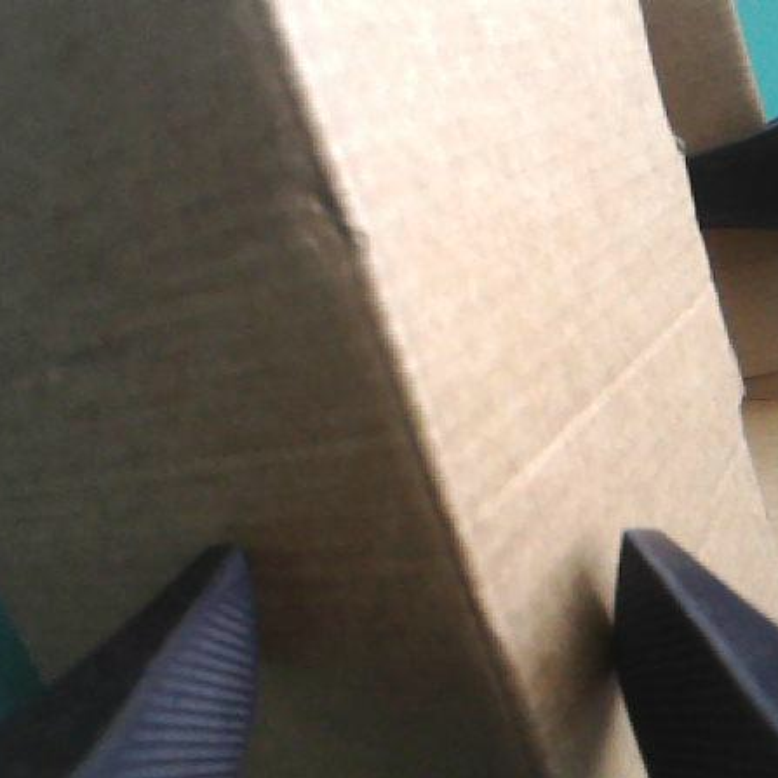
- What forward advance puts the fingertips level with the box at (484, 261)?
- 1.2 cm
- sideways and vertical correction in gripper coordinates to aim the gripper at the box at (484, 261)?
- right 0.7 cm; up 4.5 cm
